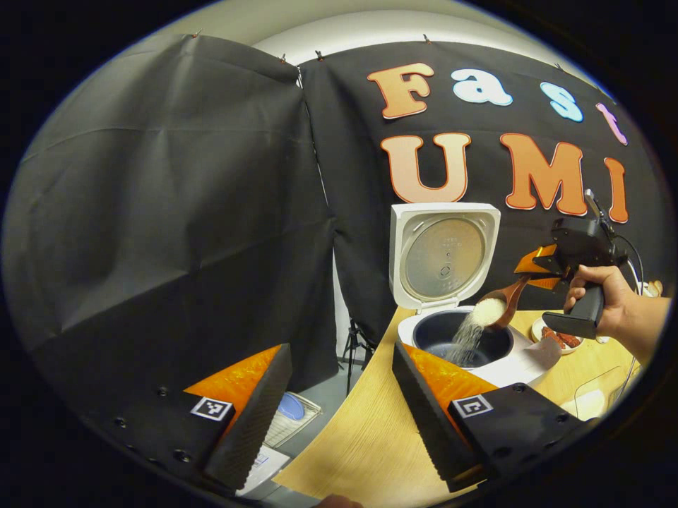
- the point at (x=318, y=307) vs the point at (x=463, y=310) farther: the point at (x=318, y=307)
- closest to lens, the point at (x=159, y=236) or the point at (x=366, y=234): the point at (x=159, y=236)
- the point at (x=270, y=208)-the point at (x=463, y=209) closer to camera: the point at (x=463, y=209)
- camera depth of the point at (x=195, y=116): 0.413 m
